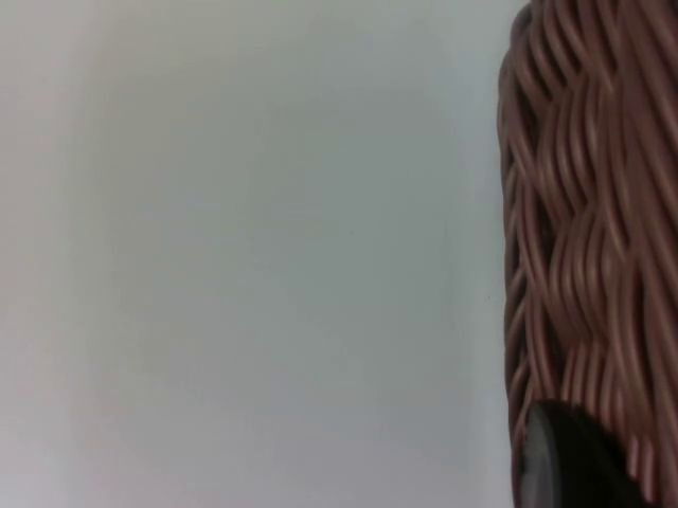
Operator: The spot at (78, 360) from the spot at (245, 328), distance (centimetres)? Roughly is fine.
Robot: Roughly 9cm.
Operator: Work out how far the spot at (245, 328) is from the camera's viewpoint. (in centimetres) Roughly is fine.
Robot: Maybe 37cm.
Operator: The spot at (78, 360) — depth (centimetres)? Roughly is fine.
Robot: Roughly 34cm from the viewpoint.
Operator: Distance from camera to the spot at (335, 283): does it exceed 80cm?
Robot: no
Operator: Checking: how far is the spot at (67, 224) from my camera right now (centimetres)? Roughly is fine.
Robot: The spot at (67, 224) sits about 36cm away.
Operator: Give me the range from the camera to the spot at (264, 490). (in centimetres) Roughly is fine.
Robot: Close to 35cm.
